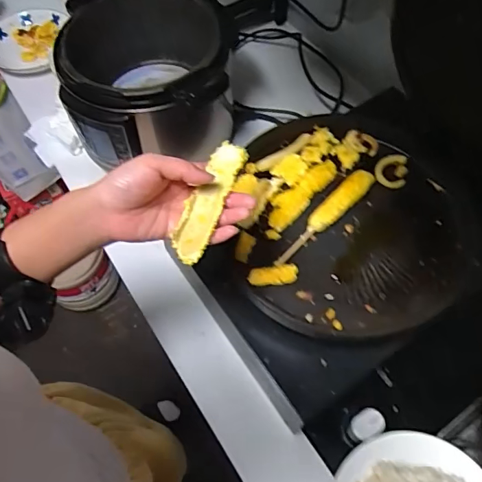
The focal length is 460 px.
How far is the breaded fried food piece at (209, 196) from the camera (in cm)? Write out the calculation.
Edges: (233, 144), (180, 260)
Actual span ≈ 11.9 cm
Apparent span = sqrt((233 - 180)^2 + (260 - 144)^2) = 128 px
Depth = focal length * actual span / apparent span = 460 * 11.9 / 128 = 42.8 cm
